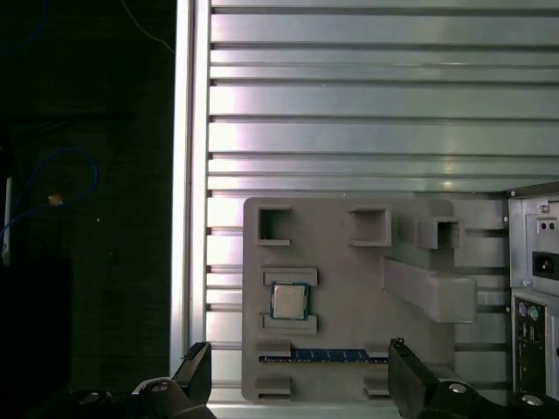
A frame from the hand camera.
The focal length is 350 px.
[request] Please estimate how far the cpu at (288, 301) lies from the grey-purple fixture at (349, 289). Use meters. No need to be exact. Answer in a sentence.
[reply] The cpu at (288, 301) and the grey-purple fixture at (349, 289) sit about 0.07 m from each other.
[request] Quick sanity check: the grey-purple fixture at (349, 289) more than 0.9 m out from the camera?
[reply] No
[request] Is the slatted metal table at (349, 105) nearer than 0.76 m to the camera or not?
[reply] Yes
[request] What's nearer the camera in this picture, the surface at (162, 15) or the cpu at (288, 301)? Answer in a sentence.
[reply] Measured from the camera, the closer of the surface at (162, 15) and the cpu at (288, 301) is the cpu at (288, 301).
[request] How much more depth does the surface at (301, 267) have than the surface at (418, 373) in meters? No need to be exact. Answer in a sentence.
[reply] The surface at (301, 267) is farther from the camera than the surface at (418, 373) by 0.25 m.
